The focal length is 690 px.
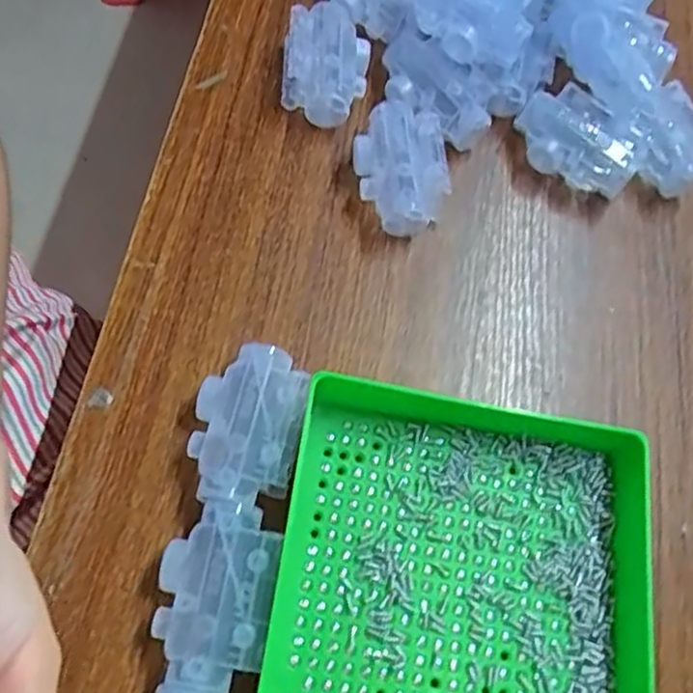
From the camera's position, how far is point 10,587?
238 millimetres

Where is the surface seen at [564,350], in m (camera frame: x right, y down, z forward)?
(0.110, 0.002, 0.352)

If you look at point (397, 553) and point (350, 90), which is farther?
point (350, 90)

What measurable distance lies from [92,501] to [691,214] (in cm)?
34.8

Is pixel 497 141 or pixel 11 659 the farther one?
pixel 497 141

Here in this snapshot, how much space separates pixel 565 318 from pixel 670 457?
85 mm

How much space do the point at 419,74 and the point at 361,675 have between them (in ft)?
0.973

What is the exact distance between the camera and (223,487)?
11.08 inches

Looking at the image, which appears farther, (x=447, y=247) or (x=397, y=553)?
(x=447, y=247)

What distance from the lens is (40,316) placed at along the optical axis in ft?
1.300

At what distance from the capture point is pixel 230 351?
0.330 meters

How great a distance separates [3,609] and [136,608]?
60 millimetres

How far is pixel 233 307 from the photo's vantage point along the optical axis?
33.6 cm

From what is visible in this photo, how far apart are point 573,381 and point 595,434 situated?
0.174ft

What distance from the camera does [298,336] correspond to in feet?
1.103

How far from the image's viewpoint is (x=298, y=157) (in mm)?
372

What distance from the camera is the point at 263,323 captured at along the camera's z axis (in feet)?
1.102

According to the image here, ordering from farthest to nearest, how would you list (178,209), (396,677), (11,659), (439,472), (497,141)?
(497,141), (178,209), (439,472), (396,677), (11,659)

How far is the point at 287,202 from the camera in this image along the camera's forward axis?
0.362m

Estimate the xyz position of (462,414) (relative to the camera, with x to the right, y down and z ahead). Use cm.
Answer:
(5.0, 2.9, 29.8)

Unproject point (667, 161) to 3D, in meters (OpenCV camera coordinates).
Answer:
(0.172, -0.099, 0.373)

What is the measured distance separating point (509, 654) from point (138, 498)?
16.7cm

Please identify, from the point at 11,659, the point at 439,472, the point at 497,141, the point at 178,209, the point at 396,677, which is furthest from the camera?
the point at 497,141
